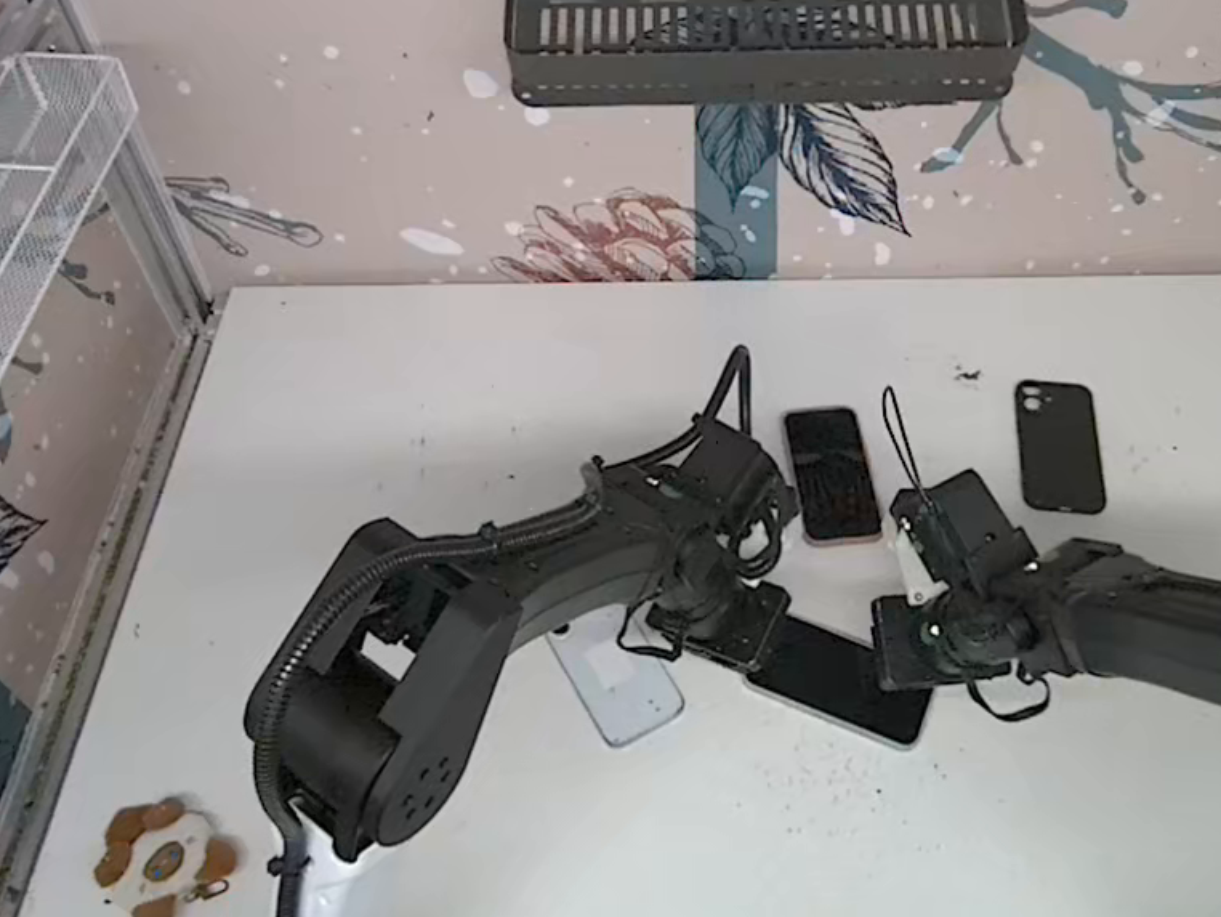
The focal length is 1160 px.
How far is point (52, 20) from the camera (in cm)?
98.3
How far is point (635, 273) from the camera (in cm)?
126.3
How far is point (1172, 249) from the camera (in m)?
1.232
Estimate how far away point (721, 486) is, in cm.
80.3
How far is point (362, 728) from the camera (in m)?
0.528
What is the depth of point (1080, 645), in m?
0.658
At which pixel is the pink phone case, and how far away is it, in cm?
(838, 489), 108.5 cm
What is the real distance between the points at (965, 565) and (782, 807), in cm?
26.4
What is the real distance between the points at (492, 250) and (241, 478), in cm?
34.6
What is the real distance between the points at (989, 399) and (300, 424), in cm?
68.2
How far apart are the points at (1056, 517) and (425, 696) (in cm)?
69.4
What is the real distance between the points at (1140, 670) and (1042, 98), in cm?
64.0
